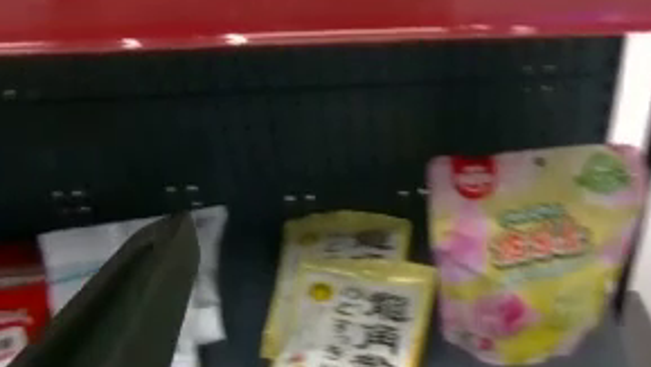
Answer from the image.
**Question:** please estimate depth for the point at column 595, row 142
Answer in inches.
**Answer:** 29.6in

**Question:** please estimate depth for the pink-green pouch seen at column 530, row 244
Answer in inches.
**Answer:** 23.1in

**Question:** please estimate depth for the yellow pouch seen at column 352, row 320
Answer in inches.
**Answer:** 26.9in

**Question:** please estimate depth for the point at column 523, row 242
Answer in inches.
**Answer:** 23.1in

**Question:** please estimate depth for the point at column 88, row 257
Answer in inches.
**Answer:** 29.2in

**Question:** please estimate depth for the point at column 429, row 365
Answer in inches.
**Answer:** 26.1in

